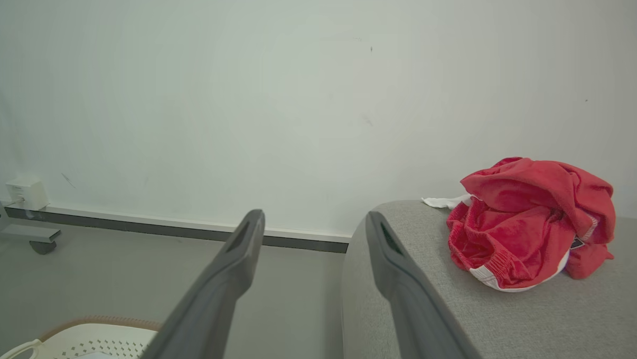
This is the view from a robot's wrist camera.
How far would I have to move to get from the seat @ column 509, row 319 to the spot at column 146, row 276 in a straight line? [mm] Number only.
815

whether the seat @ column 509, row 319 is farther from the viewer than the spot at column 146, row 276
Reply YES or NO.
NO

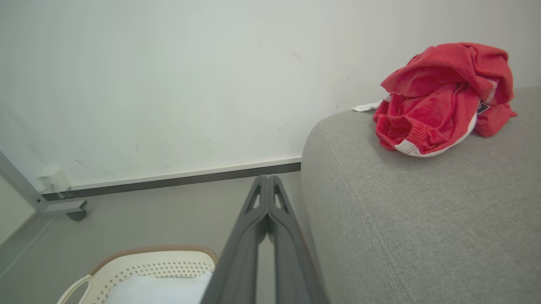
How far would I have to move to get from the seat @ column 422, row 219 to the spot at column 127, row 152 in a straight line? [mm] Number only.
931

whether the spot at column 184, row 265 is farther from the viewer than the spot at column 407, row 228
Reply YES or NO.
YES

